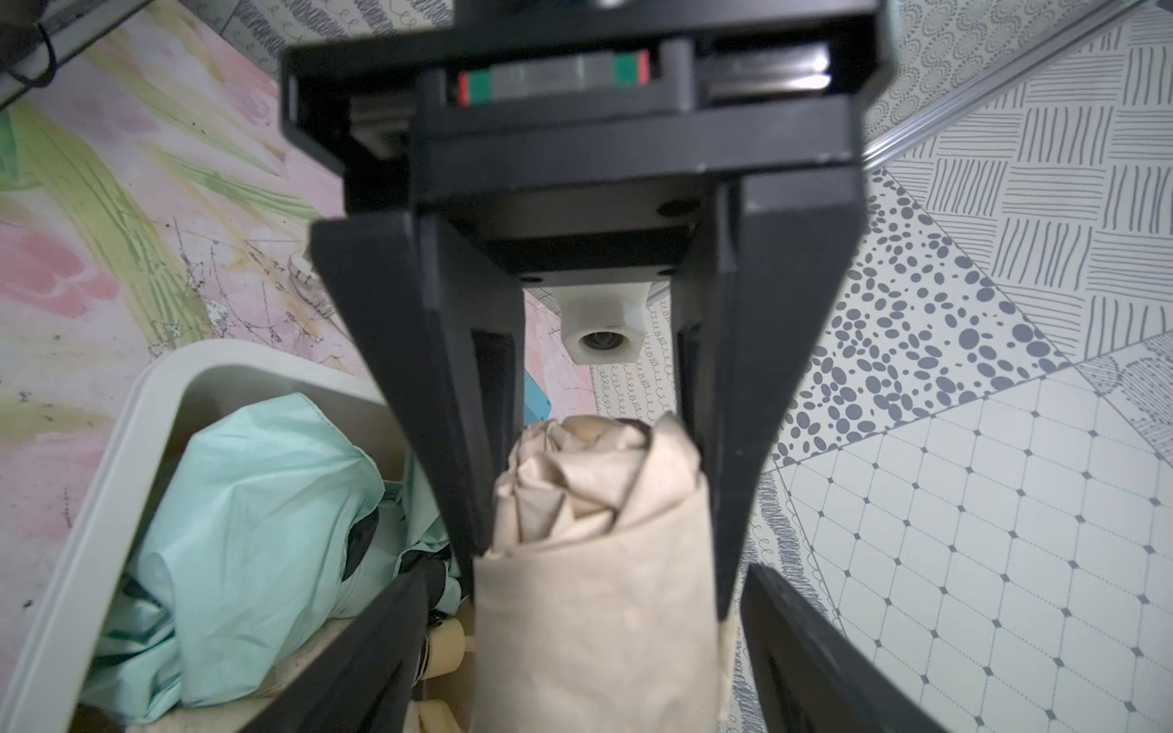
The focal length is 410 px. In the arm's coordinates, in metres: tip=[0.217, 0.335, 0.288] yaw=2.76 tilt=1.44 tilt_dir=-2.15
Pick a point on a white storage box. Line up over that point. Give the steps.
White storage box: at (214, 377)
Spot straight below the gripper: (583, 592)
Error right in the image ≈ -0.075 m
Error up in the image ≈ 0.084 m
Image right, in the arm's axes = (cos(yaw), sin(yaw)) = (cos(2.76), sin(2.76)) = (-0.928, 0.372)
Image up, in the arm's axes = (-sin(yaw), cos(yaw)) = (-0.372, -0.928)
Move = error right × image right + error up × image up = -0.075 × (-0.928, 0.372) + 0.084 × (-0.372, -0.928) = (0.038, -0.106) m
New position = tip + move = (0.217, 0.335) + (0.038, -0.106) = (0.255, 0.229) m
Distance to move = √(0.038² + (-0.106)²) = 0.113 m
Lined up already (within 0.02 m)? 0.113 ≥ 0.02, so no
